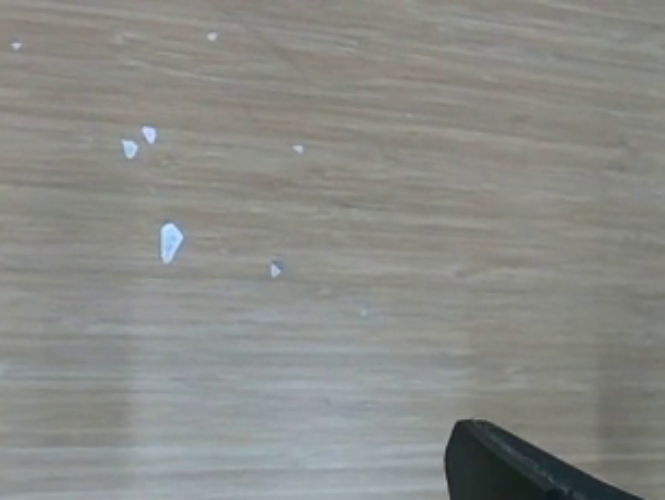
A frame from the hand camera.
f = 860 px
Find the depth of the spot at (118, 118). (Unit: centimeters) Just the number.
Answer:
34.5
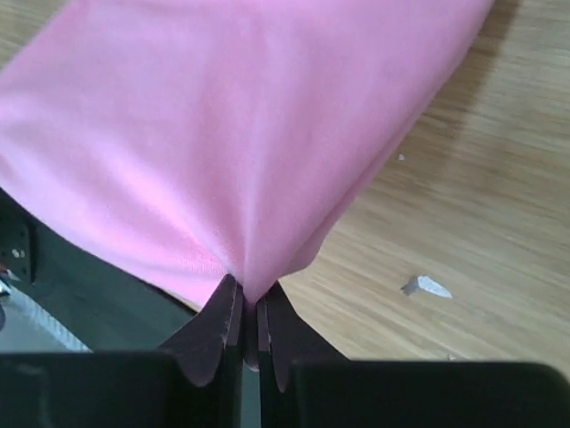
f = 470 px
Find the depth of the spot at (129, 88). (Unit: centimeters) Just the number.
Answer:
22.2
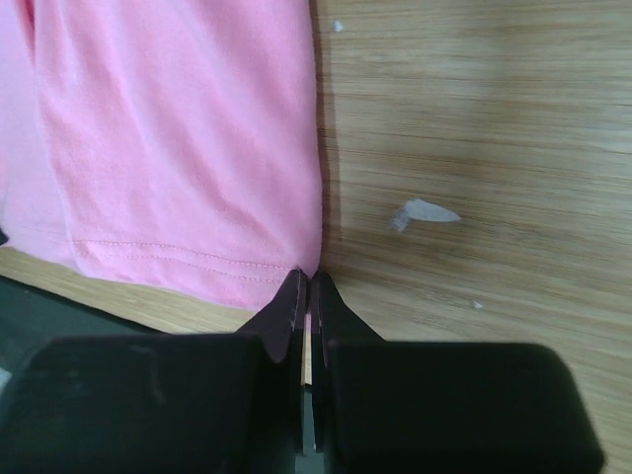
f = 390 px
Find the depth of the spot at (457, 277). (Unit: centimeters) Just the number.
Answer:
12.8
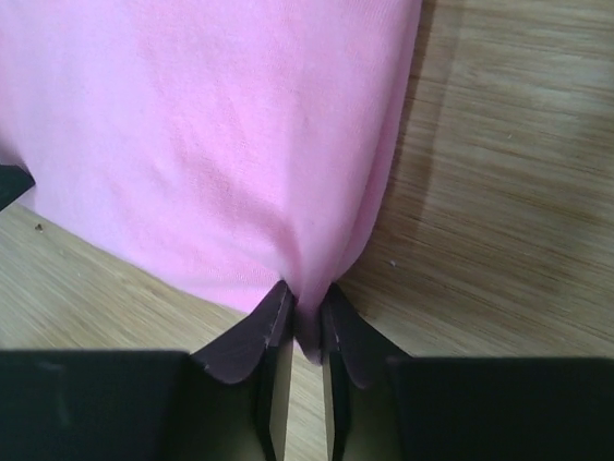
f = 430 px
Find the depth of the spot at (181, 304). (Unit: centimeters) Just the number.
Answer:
21.2
